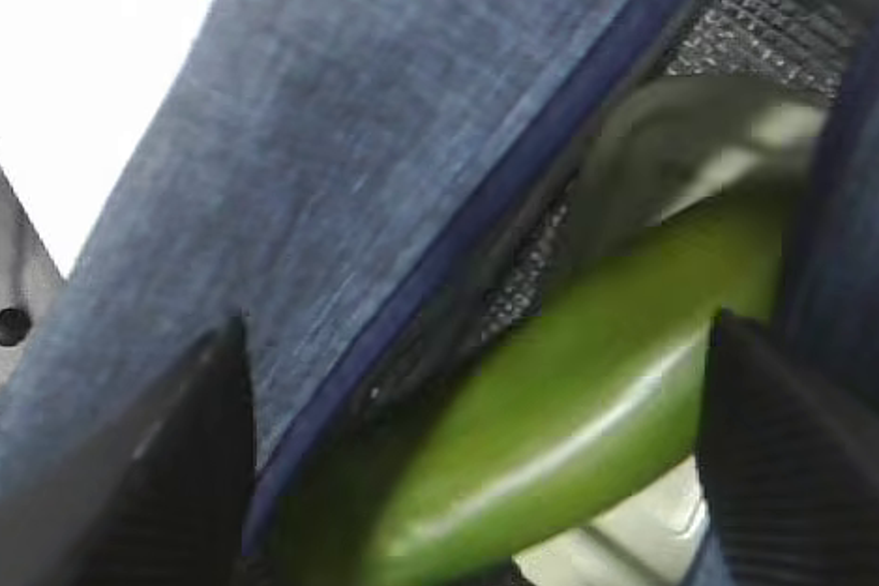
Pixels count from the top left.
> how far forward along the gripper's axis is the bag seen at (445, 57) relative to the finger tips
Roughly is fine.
About 0.02 m
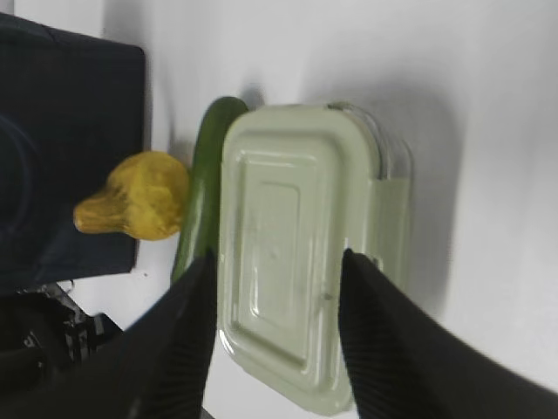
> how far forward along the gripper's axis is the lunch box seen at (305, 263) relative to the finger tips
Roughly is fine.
About 0.06 m
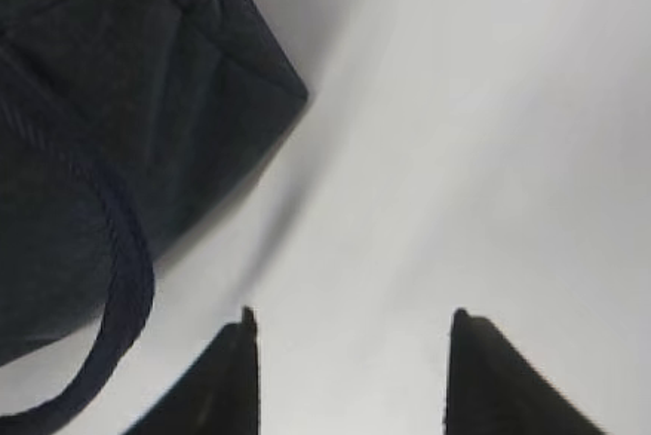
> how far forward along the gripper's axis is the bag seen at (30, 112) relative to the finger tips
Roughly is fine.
About 0.11 m
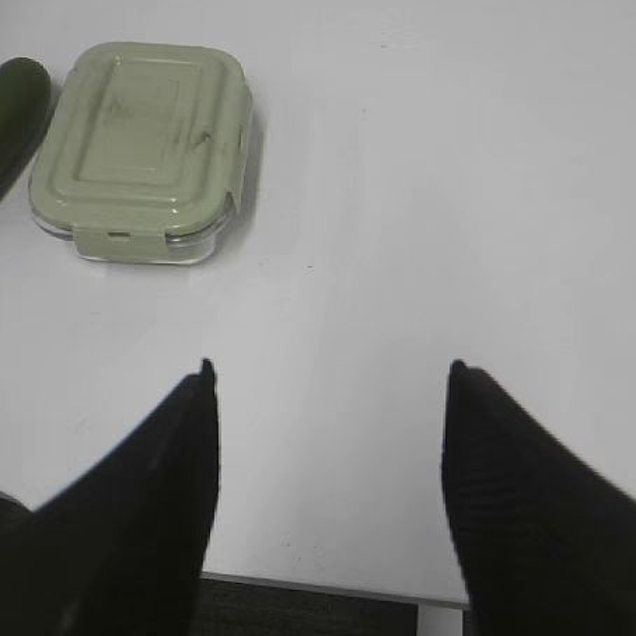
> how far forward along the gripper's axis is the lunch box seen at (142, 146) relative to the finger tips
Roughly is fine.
About 0.26 m
